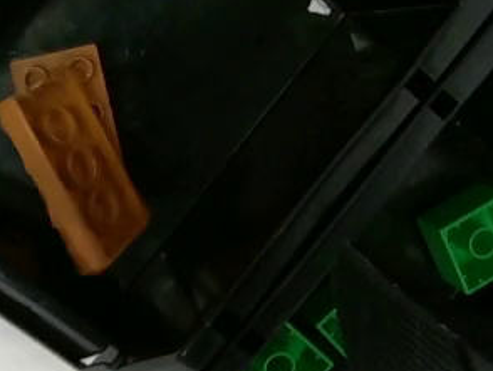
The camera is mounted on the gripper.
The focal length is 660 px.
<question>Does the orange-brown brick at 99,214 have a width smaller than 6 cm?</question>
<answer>yes</answer>
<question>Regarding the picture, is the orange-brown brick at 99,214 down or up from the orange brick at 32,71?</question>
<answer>down</answer>
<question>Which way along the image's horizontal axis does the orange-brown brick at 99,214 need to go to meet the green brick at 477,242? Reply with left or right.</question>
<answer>right</answer>
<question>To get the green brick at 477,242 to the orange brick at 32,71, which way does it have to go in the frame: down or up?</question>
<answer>up</answer>
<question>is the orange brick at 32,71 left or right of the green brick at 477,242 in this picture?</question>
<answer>left</answer>
